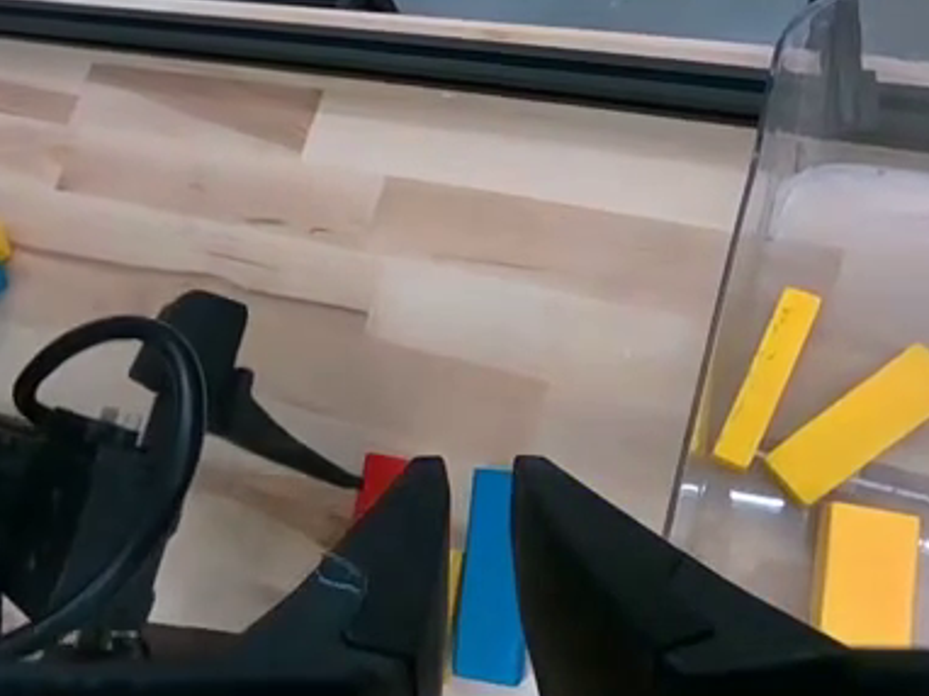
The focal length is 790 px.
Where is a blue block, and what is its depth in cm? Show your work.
Pixel: (490, 638)
Opposite edges: (491, 470), (491, 682)
Span in the image = 682 - 470 = 212 px
Actual span ≈ 8.9 cm
Depth = focal length * actual span / span in the image = 790 * 8.9 / 212 = 33.2 cm
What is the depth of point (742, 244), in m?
0.36
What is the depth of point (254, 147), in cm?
45.2
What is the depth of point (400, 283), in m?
0.41
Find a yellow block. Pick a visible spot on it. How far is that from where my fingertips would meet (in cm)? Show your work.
Where the fingertips would meet: pixel (497, 495), depth ≈ 10.9 cm
Yellow block: pixel (901, 395), depth ≈ 30.9 cm
Forward = object depth - fingertip depth = 30.9 - 10.9 = 20.0 cm
Right of the fingertips ≈ 17.9 cm
Down from the fingertips ≈ -0.5 cm
Distance = sqrt(forward^2 + right^2 + down^2) = sqrt(20.0^2 + 17.9^2 + (-0.5)^2) = 26.8 cm
